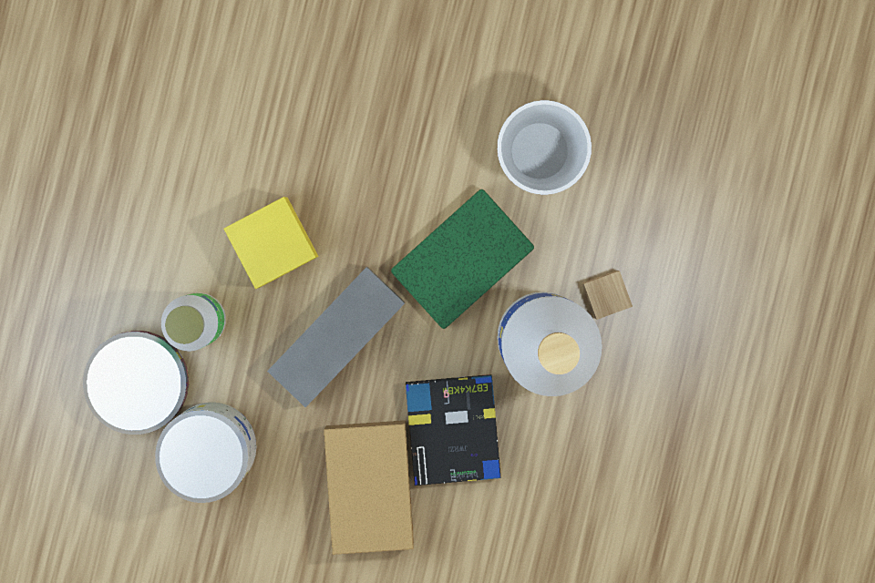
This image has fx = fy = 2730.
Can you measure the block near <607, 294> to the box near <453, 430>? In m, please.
about 0.17 m
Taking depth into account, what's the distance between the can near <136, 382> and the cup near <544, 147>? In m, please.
about 0.39 m
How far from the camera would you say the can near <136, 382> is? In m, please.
about 2.24 m
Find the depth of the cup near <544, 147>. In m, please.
about 2.27 m
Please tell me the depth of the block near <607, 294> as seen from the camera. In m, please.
about 2.24 m
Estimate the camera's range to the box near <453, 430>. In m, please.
about 2.25 m
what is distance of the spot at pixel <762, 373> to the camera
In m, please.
about 2.28 m
